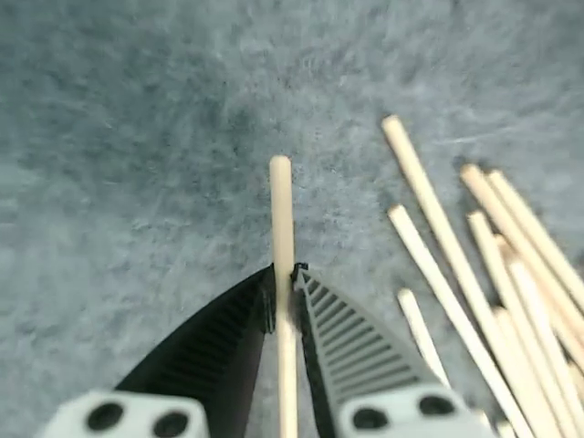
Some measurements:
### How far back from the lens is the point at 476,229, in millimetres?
143 millimetres.

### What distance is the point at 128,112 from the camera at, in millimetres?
135 millimetres.

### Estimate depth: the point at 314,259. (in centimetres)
14.8 centimetres.

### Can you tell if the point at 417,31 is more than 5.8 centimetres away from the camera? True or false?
True.

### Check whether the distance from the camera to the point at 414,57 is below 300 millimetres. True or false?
True.

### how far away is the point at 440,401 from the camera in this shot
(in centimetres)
7.7 centimetres.

